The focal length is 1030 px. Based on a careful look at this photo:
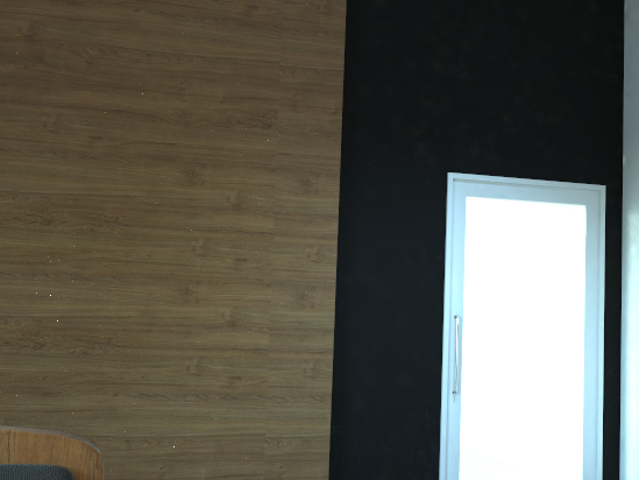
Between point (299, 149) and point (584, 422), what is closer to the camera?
point (299, 149)

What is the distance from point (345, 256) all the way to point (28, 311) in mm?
1990

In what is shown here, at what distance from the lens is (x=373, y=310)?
21.9ft

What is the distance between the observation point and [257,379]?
6.31 meters

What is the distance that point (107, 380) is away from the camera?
6.04 metres

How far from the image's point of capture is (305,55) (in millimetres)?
6516

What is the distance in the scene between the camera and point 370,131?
6.73 metres

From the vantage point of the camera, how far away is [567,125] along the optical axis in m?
7.17

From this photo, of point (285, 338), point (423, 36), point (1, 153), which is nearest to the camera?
point (1, 153)

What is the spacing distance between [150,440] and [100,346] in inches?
24.8

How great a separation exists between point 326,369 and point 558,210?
2.02m

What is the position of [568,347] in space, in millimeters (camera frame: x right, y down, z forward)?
(1706, 736, 7105)

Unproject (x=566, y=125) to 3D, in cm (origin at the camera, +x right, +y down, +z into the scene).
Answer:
(172, -80, 717)

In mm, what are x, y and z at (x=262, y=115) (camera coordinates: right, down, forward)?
(-356, -774, 6409)

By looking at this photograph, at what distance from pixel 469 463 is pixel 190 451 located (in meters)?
1.89

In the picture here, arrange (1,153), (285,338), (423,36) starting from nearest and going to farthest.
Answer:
(1,153), (285,338), (423,36)

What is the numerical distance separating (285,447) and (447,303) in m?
1.43

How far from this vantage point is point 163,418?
6.13 metres

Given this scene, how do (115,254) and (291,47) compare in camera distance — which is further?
(291,47)

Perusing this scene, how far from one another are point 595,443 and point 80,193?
3.83m

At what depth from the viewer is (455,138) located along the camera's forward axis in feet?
22.7

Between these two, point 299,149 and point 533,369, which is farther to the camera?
point 533,369

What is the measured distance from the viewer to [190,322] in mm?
6205
